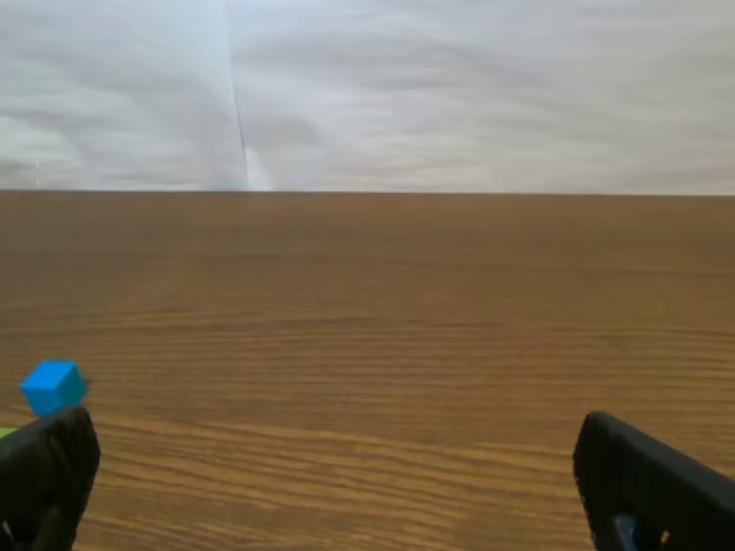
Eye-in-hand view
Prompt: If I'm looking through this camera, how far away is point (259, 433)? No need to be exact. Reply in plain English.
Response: Around 315 millimeters.

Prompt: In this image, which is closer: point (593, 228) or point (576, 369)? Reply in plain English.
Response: Point (576, 369) is in front.

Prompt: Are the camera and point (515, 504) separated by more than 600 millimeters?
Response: nope

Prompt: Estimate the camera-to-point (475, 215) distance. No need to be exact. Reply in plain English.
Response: Depth: 575 millimeters.

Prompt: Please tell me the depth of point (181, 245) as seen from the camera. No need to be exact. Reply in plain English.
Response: Looks like 528 millimeters.

